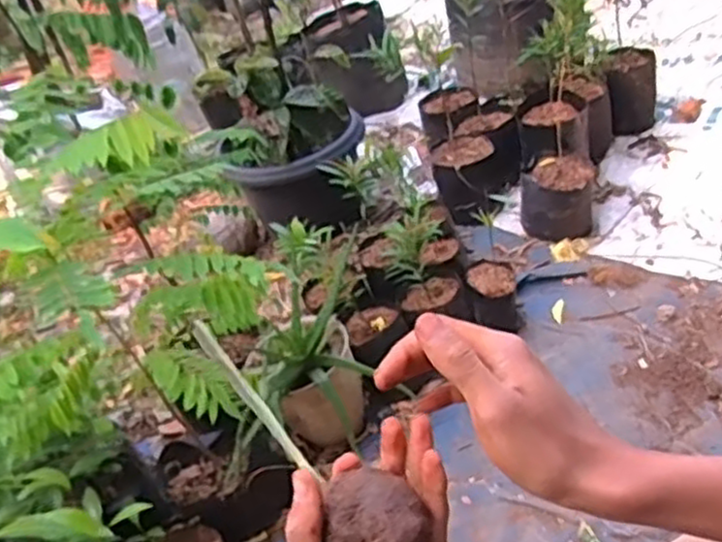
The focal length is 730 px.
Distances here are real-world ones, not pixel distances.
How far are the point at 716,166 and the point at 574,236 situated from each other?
1.426 feet

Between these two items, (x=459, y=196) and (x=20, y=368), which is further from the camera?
(x=459, y=196)

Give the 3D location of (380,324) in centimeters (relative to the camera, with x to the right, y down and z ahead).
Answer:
(4.0, 9.5, 130.7)

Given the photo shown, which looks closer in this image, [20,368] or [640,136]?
[20,368]

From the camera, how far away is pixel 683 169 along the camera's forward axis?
1.713 m

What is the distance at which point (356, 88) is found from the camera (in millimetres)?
2336

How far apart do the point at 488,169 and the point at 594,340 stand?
53.8 cm

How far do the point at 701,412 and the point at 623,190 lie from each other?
0.719 metres

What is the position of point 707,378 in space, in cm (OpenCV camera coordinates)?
(59.5, 18.3, 117.3)

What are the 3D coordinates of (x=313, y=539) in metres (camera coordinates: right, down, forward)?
(-0.022, 0.134, 0.368)

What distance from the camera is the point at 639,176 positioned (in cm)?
172.2

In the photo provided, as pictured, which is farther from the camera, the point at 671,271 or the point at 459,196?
the point at 459,196

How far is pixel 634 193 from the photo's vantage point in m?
1.683

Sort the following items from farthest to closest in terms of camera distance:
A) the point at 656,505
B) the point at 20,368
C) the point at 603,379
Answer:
the point at 603,379
the point at 20,368
the point at 656,505

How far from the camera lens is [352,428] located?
117.5 centimetres

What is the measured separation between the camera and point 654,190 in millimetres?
1671

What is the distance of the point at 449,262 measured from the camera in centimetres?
134.5

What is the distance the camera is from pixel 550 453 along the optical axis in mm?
343

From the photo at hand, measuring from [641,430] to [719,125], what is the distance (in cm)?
103.8

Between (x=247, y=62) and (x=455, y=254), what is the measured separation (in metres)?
0.603

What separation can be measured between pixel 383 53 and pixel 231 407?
954 mm

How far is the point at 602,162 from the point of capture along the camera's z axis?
5.923 feet

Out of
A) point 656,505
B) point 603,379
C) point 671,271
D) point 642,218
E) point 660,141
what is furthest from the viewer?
point 660,141
